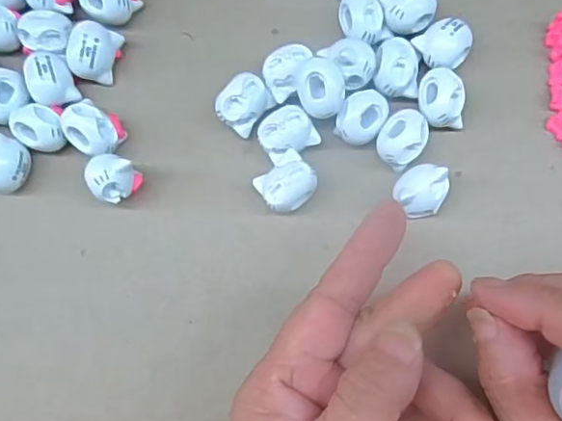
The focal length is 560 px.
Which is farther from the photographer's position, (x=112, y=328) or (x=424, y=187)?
(x=112, y=328)

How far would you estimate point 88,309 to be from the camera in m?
0.274

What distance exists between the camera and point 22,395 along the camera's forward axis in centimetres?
26.9

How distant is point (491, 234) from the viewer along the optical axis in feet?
0.833

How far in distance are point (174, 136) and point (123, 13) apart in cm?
6.3

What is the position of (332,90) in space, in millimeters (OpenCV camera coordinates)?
(24, -52, 258)

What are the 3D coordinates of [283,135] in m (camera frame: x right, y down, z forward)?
(0.003, -0.033, 0.265)

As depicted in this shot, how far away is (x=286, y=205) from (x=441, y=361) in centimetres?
9.8

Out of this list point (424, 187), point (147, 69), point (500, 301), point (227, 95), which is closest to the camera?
point (500, 301)

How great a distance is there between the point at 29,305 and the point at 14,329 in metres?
0.013

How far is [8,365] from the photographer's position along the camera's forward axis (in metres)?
0.273

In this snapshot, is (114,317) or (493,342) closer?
(493,342)

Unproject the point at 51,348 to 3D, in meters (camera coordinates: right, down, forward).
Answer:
(-0.107, 0.066, 0.272)

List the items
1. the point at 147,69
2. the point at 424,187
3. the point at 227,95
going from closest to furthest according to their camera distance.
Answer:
the point at 424,187
the point at 227,95
the point at 147,69

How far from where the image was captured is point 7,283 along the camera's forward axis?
0.280 m

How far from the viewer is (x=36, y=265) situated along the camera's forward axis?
0.282 meters

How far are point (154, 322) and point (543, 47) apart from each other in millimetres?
226

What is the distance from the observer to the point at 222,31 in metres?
0.305

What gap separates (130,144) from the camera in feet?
0.958

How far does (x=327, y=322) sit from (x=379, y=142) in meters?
0.104

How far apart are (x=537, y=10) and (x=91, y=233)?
24.1 centimetres

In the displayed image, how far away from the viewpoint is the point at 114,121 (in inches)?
11.11
